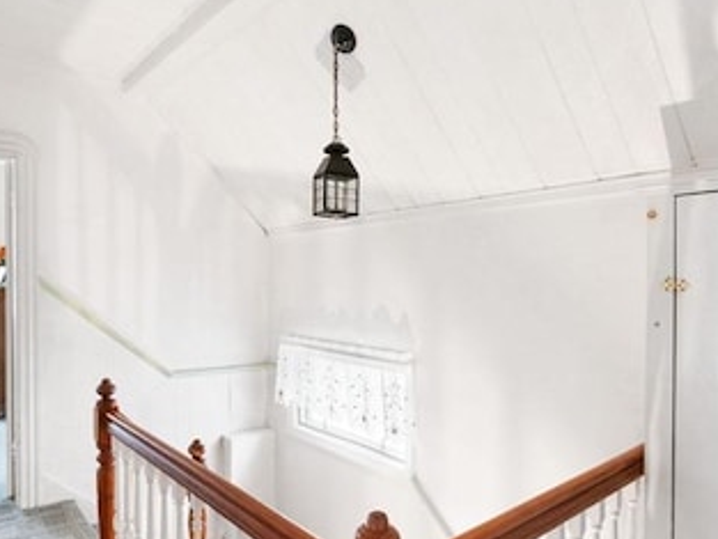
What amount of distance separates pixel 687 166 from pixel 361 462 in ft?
7.49

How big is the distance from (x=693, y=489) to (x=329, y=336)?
2176mm

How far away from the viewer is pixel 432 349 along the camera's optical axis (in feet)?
9.99

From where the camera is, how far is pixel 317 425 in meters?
3.74

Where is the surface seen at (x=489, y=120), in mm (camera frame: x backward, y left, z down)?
(-2403, -492, -572)

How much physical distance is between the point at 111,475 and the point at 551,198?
7.27 ft

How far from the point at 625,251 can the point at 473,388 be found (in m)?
0.94

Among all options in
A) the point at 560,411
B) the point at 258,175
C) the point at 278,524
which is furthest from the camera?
the point at 258,175

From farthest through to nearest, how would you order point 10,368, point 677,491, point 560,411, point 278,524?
point 10,368, point 560,411, point 677,491, point 278,524

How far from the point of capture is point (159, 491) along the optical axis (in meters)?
1.94

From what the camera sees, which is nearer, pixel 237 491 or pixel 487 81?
pixel 237 491

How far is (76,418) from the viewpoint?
3141 millimetres

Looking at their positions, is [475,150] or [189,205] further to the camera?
[189,205]

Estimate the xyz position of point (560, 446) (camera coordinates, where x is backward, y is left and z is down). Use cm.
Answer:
(-243, -81, 74)

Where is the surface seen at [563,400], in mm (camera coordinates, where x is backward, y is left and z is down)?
(-2432, -814, 550)

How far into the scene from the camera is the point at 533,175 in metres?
2.52

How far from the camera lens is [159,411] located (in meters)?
3.56

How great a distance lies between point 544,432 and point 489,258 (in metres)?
0.81

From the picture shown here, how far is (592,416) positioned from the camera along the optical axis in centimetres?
232

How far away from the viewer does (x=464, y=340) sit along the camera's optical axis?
2.88 m

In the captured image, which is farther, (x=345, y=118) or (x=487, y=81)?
(x=345, y=118)

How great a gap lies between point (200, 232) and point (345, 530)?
215 centimetres

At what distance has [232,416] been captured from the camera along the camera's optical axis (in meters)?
3.95
